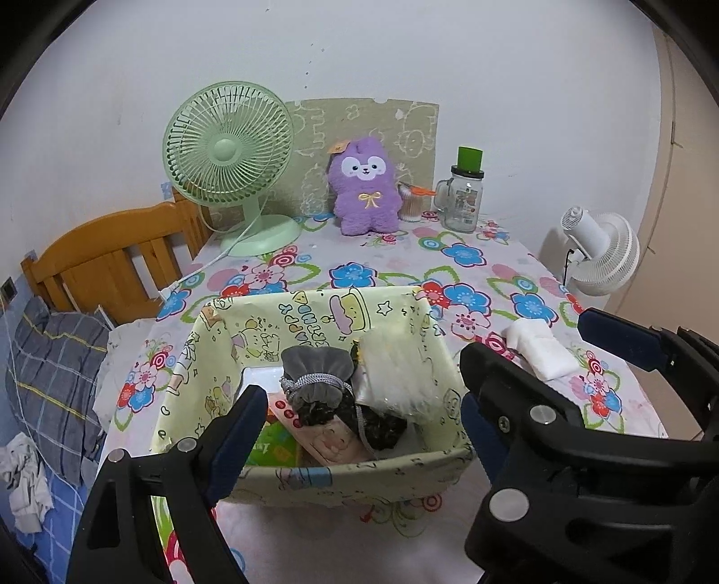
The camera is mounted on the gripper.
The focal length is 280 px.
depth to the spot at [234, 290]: 40.7 cm
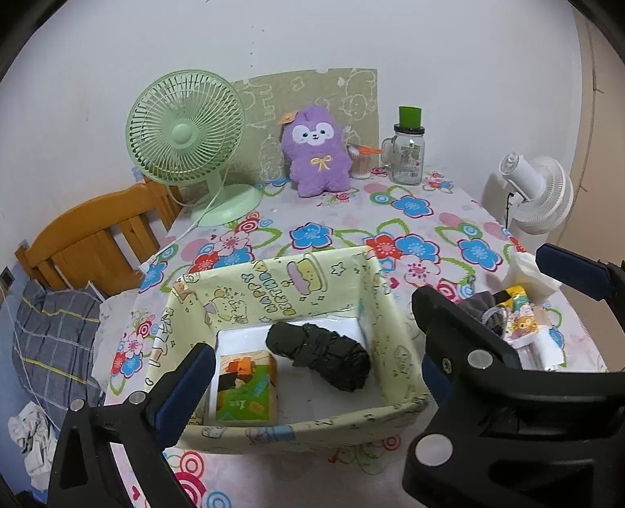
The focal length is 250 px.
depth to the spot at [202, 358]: 9.4 cm
